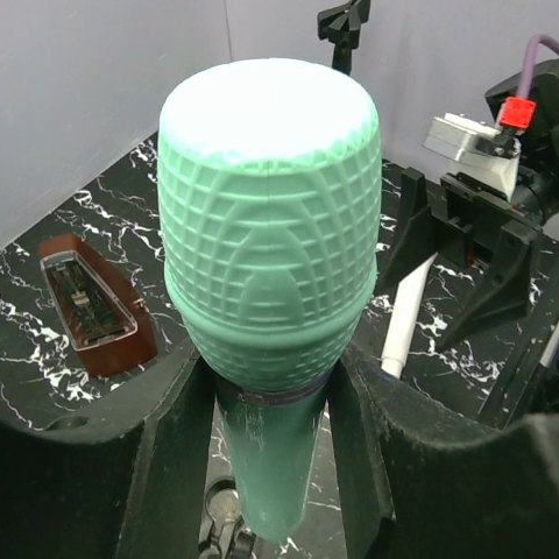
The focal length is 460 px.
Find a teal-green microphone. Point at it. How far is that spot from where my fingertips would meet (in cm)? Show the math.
Where the fingertips would meet: at (272, 339), depth ≈ 14.9 cm
Teal-green microphone: at (269, 160), depth ≈ 6.6 cm
Forward = object depth − fingertip depth = 6.6 − 14.9 = -8.3 cm
Right of the fingertips ≈ 0.1 cm
Down from the fingertips ≈ -3.6 cm
Total distance = √(forward² + right² + down²) = √((-8.3)² + 0.1² + (-3.6)²) = 9.0 cm
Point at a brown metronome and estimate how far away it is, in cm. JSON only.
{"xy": [104, 315], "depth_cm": 53.4}
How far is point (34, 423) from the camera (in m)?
0.565
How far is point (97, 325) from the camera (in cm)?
54.1
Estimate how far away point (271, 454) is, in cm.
13.9
